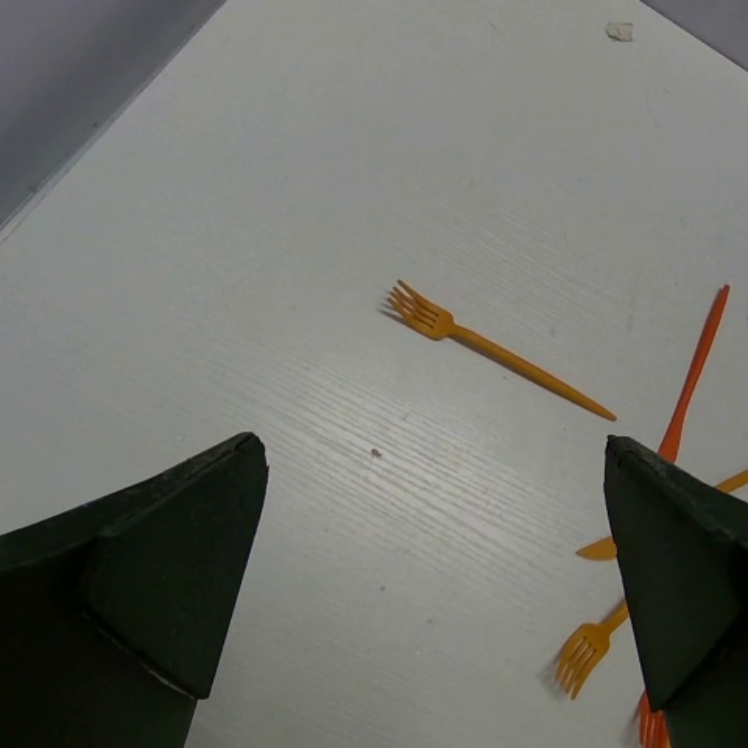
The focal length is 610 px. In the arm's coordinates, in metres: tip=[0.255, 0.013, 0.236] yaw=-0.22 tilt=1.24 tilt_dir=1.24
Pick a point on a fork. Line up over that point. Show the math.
Fork: pixel (588, 642)
Going straight down, the gripper lands at: (327, 530)
Error right in the picture ≈ 0.163 m
Error up in the picture ≈ -0.064 m
Picture right, in the arm's axes = (cos(yaw), sin(yaw)) = (cos(-0.22), sin(-0.22)) = (0.976, -0.218)
Picture up, in the arm's axes = (-sin(yaw), cos(yaw)) = (0.218, 0.976)
Move = error right × picture right + error up × picture up = 0.163 × (0.976, -0.218) + (-0.064) × (0.218, 0.976) = (0.145, -0.098) m
Goal = tip + move = (0.255, 0.013) + (0.145, -0.098) = (0.400, -0.085) m
Distance to move = √(0.145² + (-0.098)²) = 0.175 m
Lined up before the move (within 0.02 m)? 0.175 ≥ 0.02, so no
